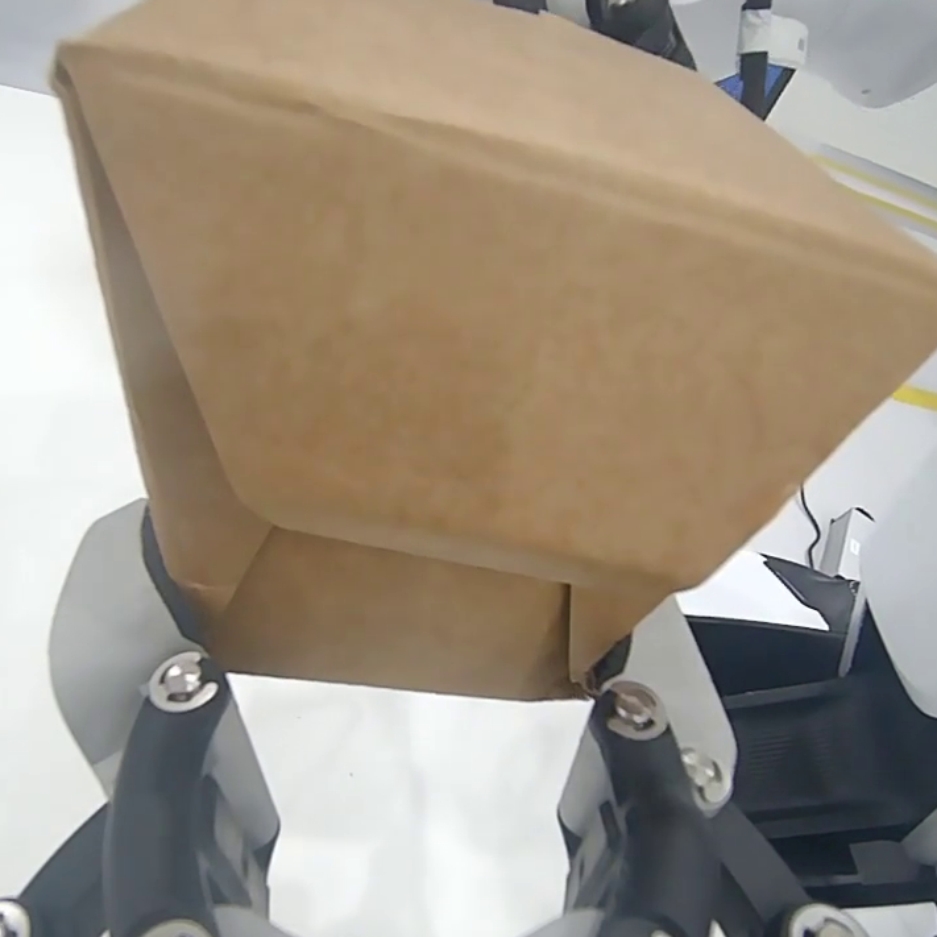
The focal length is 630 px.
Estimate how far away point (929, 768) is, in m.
0.53
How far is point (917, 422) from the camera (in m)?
1.89
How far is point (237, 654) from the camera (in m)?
0.10
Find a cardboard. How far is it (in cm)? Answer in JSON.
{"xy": [482, 324], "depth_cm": 5.5}
